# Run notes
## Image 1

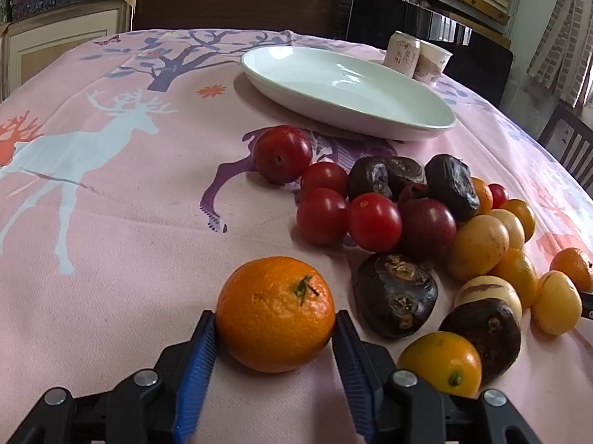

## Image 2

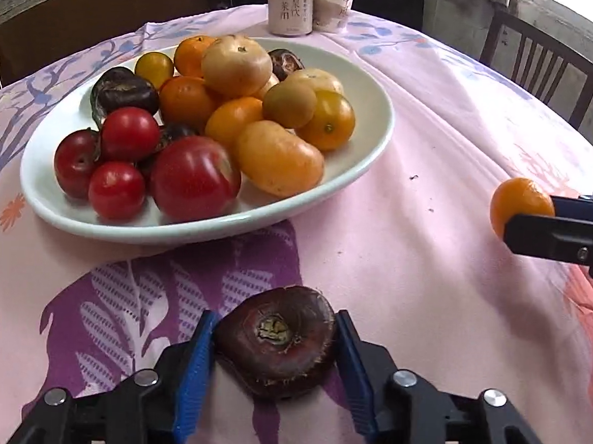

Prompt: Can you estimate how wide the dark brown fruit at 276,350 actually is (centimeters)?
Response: 4.2 cm

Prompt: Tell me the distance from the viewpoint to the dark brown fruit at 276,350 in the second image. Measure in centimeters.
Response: 10.2 cm

